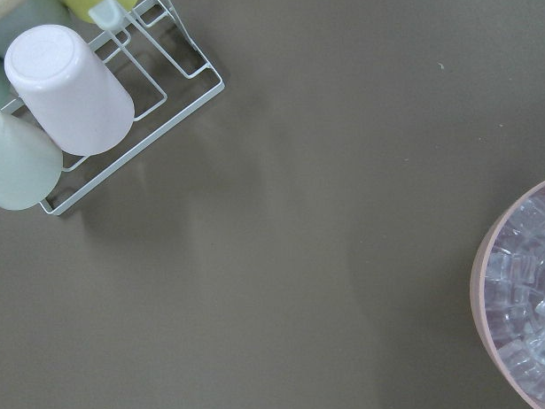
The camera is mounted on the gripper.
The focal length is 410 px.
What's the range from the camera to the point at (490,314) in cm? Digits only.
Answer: 32.7
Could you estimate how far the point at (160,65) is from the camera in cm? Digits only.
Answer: 44.7
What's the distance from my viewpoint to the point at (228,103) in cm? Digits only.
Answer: 43.8
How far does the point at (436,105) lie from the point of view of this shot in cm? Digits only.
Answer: 41.9
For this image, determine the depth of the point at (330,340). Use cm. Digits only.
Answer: 39.1
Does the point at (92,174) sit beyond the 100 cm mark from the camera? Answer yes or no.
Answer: no
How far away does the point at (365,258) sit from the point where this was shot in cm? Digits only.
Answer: 40.1
